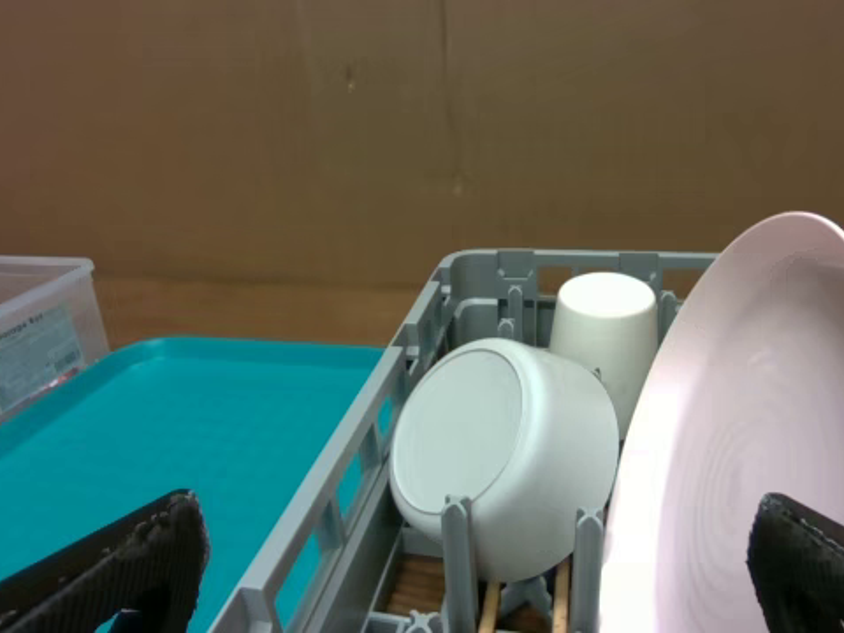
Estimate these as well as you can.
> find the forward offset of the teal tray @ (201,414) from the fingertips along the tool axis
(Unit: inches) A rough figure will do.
Around 12 in
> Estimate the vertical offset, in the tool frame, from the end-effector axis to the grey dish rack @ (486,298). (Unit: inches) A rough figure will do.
4 in down
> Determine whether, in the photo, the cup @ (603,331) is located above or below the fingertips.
Above
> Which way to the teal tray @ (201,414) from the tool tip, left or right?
Left
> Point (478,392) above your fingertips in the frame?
Yes
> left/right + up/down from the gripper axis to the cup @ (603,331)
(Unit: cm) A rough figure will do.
7 cm to the right, 7 cm down
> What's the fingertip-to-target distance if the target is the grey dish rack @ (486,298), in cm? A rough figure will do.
Around 38 cm
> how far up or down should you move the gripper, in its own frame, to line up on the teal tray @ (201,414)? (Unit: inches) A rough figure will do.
7 in down
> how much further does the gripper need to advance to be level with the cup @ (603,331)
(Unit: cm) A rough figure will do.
Around 21 cm
